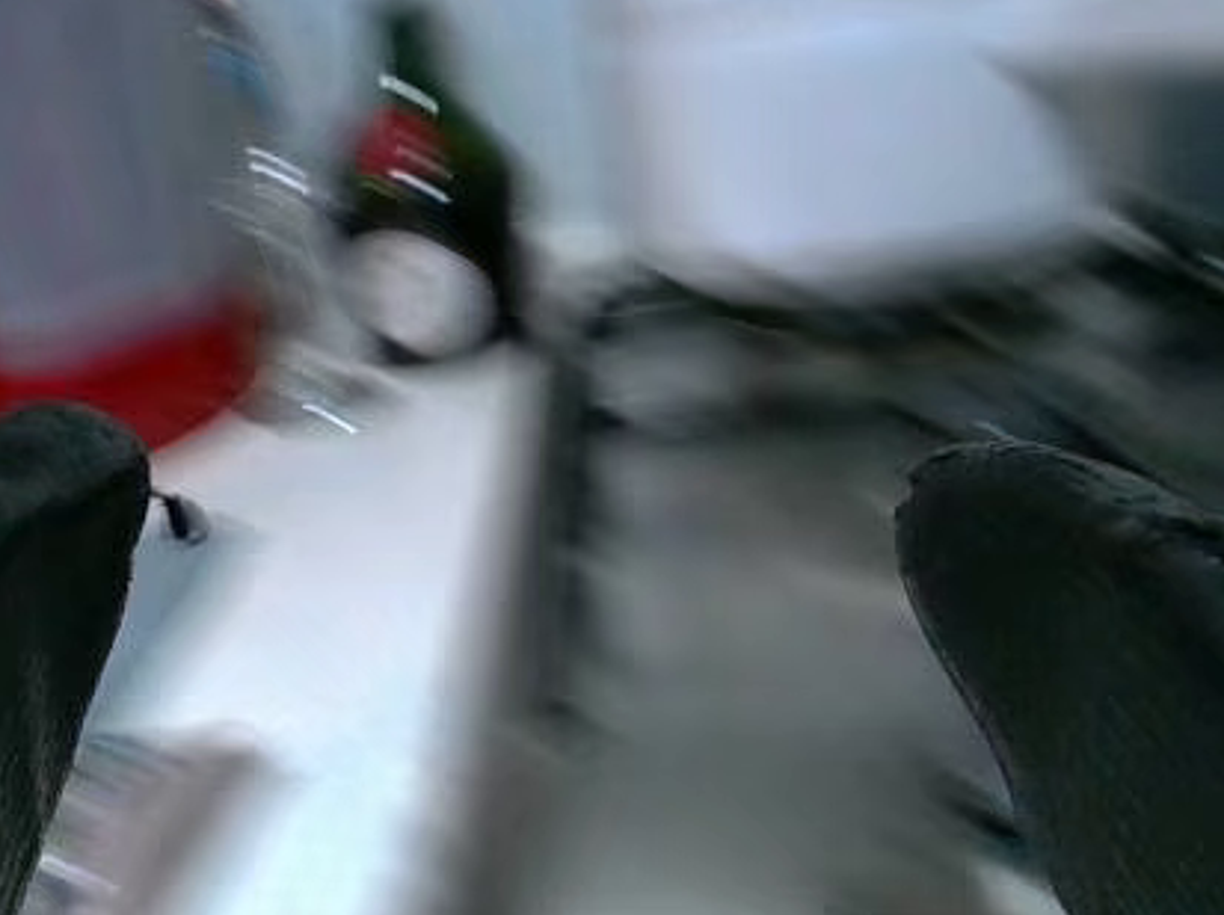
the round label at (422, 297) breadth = 3 inches
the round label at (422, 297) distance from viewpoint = 21 inches
